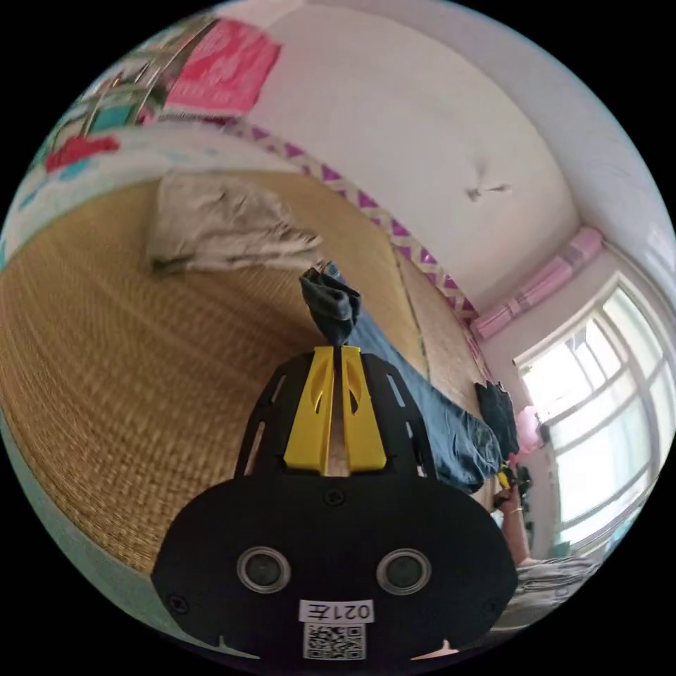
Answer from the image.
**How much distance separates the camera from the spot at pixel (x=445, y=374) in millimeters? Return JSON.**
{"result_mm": 810}

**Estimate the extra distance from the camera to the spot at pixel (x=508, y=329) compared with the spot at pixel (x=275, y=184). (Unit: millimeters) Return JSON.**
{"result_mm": 1178}

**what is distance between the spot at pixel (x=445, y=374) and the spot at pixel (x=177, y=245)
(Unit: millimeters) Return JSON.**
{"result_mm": 992}

